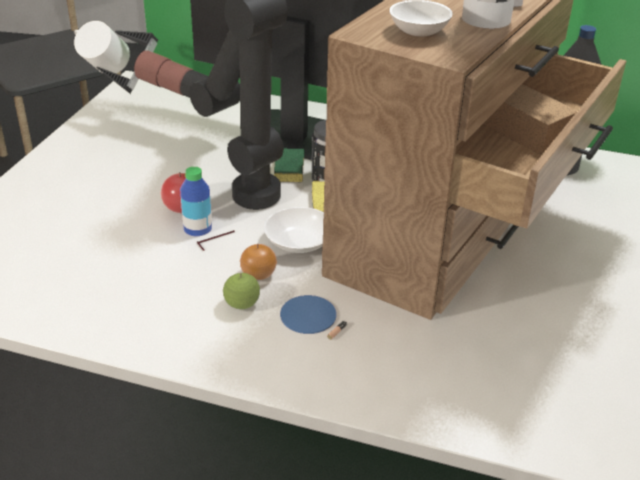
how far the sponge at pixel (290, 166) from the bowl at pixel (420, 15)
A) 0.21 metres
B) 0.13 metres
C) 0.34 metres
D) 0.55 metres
D
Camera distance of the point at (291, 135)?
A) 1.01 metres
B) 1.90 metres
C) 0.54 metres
B
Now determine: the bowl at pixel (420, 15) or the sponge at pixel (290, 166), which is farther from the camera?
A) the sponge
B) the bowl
A
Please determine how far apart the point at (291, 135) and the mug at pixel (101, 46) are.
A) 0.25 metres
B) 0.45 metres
B
